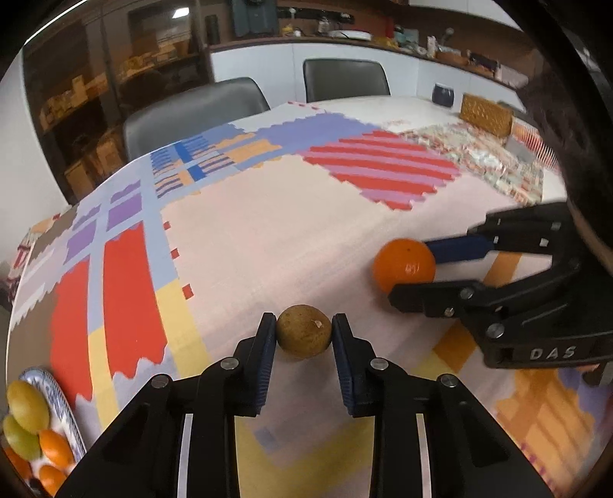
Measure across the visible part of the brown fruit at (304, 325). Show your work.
True size: about 2.8 cm
Edges: (304, 304), (304, 359)
Apparent size = 359 - 304 = 55 px
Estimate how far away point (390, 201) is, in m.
0.220
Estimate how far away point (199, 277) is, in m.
0.170
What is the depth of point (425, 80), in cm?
120.9
